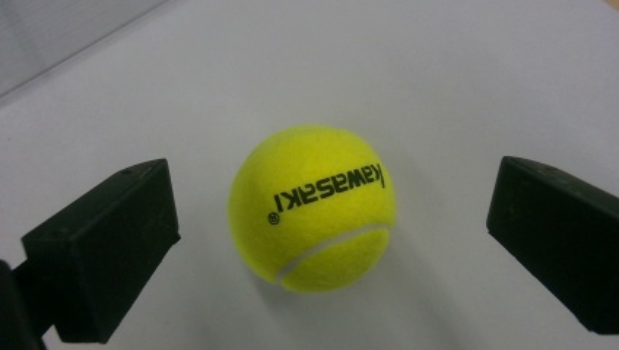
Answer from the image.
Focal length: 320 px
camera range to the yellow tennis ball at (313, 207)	10 cm
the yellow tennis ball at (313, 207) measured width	6 cm
